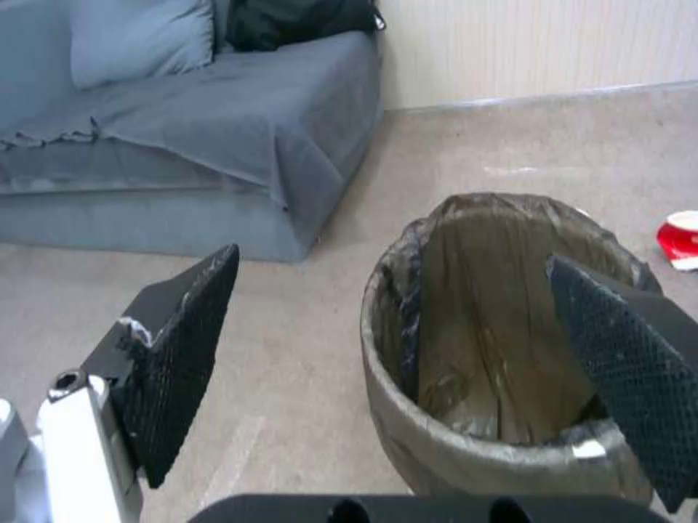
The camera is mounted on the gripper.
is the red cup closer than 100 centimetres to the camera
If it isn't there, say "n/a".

yes

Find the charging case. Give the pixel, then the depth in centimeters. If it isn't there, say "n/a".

n/a

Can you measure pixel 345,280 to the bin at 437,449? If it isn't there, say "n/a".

54.3 centimetres

